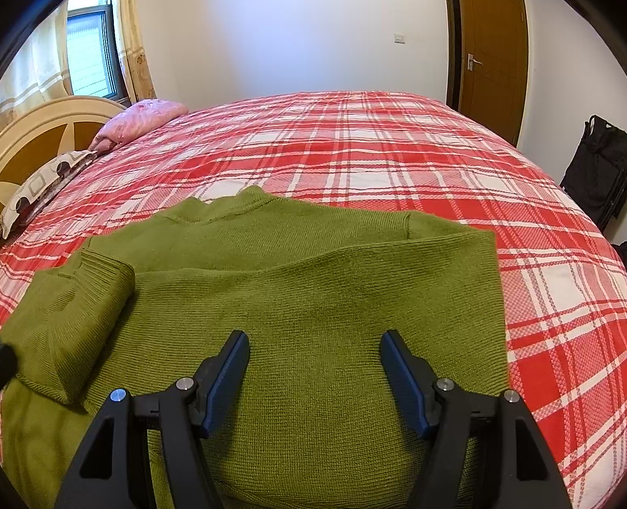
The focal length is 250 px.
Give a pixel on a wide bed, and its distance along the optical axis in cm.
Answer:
(391,162), 27.7 cm

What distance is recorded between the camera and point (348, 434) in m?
0.080

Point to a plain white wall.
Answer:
(291,42)

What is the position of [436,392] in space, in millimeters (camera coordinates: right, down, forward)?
(41, 45, 65)

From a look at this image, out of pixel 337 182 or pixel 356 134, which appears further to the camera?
pixel 356 134

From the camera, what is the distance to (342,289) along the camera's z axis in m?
0.131

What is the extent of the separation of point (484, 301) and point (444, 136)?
0.383 meters

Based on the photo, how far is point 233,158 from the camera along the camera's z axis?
0.325m

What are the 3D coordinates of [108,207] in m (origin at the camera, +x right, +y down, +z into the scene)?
(-0.347, -0.087, 0.306)

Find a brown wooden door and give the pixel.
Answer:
(495, 62)

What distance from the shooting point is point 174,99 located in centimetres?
159.7

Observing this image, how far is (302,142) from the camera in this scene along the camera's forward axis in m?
0.343

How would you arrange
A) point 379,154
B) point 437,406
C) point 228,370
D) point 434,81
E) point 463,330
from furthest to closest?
point 434,81 → point 379,154 → point 463,330 → point 228,370 → point 437,406

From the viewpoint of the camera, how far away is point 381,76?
1.578 meters

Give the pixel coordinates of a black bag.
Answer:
(599, 170)

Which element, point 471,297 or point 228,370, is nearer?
point 228,370

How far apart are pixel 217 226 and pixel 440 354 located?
0.591ft

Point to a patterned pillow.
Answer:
(42,182)

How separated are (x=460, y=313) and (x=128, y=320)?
20.4cm

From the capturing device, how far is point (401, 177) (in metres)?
0.247

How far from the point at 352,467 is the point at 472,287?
0.368ft

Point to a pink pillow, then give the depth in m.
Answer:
(138, 118), 0.908 m

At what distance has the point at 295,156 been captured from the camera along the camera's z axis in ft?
1.003
